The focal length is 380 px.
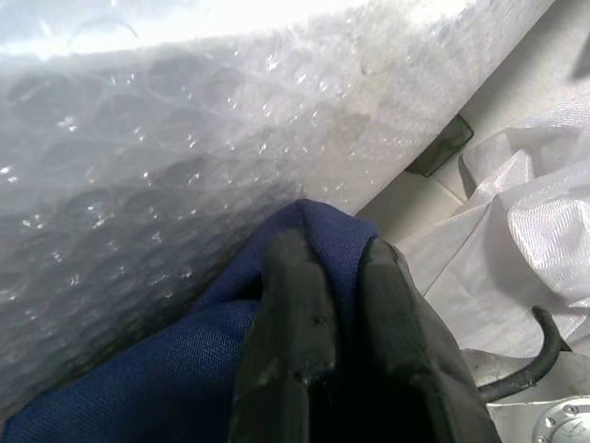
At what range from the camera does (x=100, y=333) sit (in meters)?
0.10

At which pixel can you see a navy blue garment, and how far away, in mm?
[172,372], 91 mm

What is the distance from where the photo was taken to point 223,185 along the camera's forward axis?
90 millimetres

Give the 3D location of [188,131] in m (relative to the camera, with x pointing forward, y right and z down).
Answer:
(0.071, -0.020, -0.017)

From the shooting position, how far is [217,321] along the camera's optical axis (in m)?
0.09

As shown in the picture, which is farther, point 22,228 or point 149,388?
point 149,388

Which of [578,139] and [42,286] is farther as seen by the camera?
[578,139]

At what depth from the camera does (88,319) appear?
0.10 metres

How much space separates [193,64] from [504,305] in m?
0.38

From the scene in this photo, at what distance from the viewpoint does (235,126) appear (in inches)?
3.06

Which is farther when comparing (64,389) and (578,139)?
(578,139)

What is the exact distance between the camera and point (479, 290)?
1.247ft

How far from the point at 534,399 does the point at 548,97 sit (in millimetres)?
316

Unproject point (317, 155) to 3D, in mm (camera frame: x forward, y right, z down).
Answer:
(113, 7, -20)

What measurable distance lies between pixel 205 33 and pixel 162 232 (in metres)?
0.04

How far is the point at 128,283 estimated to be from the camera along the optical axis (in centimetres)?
9.5

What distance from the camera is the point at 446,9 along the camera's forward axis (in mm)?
109
